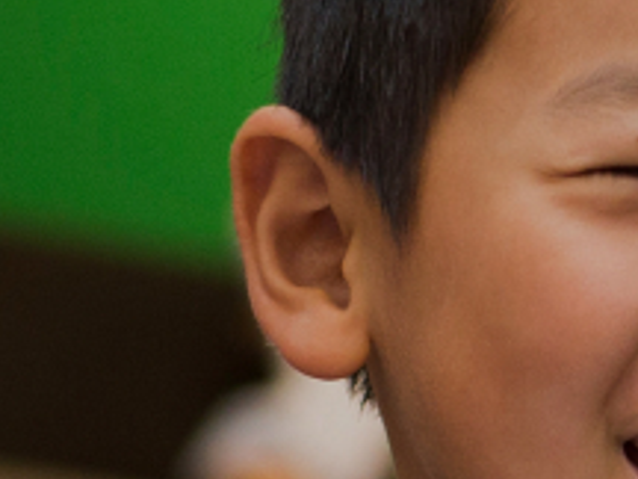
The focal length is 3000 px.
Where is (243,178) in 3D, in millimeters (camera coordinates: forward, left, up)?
(844, 20, 17)

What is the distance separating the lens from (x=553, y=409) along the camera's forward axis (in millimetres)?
713

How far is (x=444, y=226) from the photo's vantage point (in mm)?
749

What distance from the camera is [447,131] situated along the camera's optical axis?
76 cm

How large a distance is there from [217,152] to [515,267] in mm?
4764

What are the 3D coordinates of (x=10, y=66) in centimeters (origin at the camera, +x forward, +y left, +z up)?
(552, 55, 31)

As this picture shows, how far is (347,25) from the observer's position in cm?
81

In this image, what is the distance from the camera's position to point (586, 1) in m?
0.73

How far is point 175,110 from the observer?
215 inches

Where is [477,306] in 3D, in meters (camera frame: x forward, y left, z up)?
(0.73, -0.04, -0.02)

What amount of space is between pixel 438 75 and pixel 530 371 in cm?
9

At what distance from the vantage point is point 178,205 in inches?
213

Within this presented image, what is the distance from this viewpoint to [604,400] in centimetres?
71

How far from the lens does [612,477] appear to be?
28.0 inches
